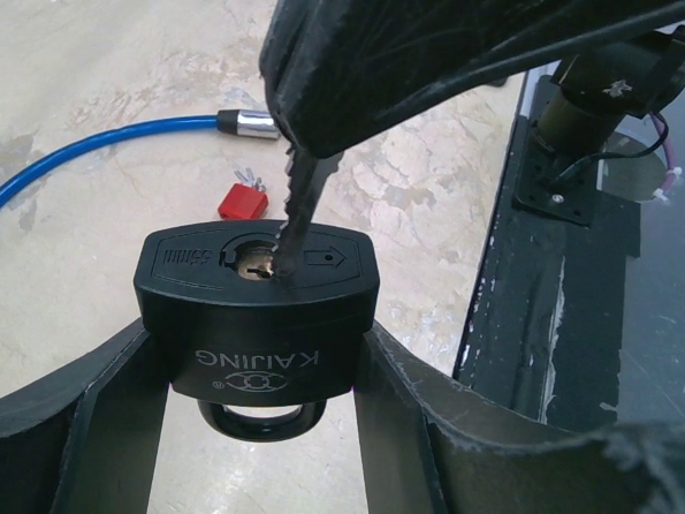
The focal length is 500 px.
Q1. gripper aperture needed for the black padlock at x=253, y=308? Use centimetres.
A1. ~5.3 cm

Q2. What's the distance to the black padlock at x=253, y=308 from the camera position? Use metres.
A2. ~0.106 m

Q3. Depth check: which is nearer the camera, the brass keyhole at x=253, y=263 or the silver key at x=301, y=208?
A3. the silver key

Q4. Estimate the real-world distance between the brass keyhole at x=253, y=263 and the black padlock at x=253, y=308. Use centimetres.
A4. ~1.4 cm

